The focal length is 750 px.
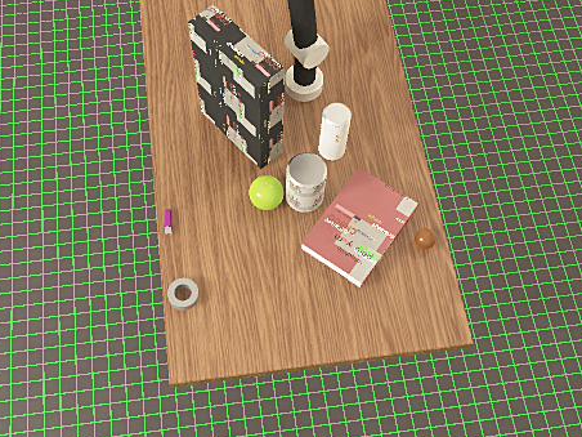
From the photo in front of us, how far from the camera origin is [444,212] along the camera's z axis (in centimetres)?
215.4

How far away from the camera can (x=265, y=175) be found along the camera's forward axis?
4.703 feet

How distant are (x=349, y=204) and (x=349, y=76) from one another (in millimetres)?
318

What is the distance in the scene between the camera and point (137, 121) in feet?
7.40

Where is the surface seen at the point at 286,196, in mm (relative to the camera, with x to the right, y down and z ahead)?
(-9, -42, 1452)

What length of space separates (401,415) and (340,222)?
0.71 meters

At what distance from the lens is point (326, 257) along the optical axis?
1389 mm

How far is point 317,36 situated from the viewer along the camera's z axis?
4.687 feet

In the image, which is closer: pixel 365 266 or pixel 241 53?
pixel 241 53

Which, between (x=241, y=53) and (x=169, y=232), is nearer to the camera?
(x=241, y=53)

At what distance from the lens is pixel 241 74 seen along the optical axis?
4.152 feet

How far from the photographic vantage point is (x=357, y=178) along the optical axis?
57.52 inches

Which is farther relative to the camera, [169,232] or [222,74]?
[169,232]

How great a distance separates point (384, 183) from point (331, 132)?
0.15 meters

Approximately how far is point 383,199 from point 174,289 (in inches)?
16.92

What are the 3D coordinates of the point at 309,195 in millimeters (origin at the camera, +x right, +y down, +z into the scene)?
(34, -43, 1390)

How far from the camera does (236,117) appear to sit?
1.42m
